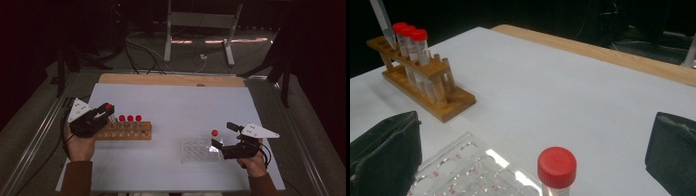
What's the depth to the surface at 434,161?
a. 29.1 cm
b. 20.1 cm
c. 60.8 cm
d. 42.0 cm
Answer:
b
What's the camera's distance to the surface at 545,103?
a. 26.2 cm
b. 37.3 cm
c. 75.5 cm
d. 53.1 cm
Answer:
b
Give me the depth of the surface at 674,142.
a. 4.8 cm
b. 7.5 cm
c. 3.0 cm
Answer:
b
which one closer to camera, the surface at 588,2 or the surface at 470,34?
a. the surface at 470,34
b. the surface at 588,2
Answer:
a
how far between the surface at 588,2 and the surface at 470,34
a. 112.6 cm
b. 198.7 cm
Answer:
a
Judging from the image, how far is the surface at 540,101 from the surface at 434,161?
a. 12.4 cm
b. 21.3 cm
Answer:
b
